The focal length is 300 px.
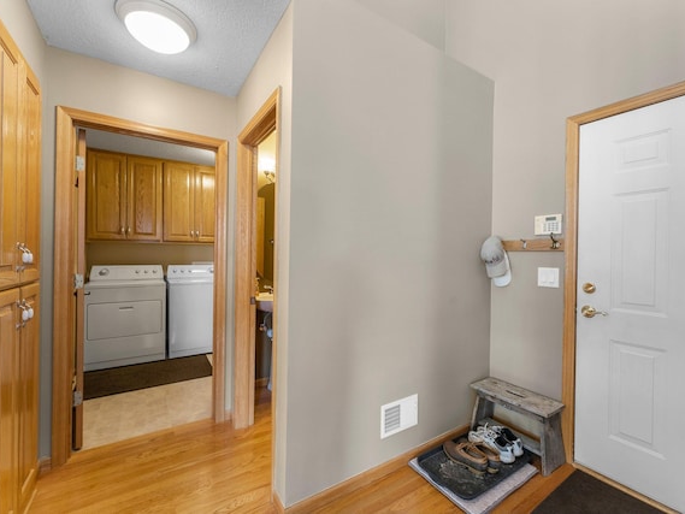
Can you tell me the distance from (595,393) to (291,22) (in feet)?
8.09

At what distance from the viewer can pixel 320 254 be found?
57.2 inches

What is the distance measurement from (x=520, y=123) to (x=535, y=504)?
2175 millimetres

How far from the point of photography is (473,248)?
2.07 metres

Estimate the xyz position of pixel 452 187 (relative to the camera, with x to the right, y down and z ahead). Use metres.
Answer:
(0.72, -0.46, 1.95)

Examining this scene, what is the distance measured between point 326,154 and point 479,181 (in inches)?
47.4

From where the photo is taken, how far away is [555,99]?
178cm

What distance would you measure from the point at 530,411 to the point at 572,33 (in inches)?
85.1

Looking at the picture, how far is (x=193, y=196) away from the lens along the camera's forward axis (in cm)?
389

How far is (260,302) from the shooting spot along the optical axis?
263 cm

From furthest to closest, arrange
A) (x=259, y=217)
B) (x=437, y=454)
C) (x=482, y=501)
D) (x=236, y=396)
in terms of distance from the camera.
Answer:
1. (x=259, y=217)
2. (x=236, y=396)
3. (x=437, y=454)
4. (x=482, y=501)

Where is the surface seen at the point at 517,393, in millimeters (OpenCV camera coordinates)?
(1097, 853, 1857)

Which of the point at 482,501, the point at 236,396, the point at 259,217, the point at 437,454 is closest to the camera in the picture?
the point at 482,501

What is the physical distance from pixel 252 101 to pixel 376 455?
2242mm

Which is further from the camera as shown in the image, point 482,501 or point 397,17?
point 397,17

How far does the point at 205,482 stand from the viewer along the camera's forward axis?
1.67 m

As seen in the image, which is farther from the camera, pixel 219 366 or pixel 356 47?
pixel 219 366

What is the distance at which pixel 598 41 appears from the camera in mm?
1597

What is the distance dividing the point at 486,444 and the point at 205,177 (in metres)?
4.05

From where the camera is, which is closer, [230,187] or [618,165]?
[618,165]

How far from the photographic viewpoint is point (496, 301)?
213cm

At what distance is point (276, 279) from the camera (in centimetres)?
152

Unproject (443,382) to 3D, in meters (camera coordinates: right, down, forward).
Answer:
(0.66, 0.81, 1.92)
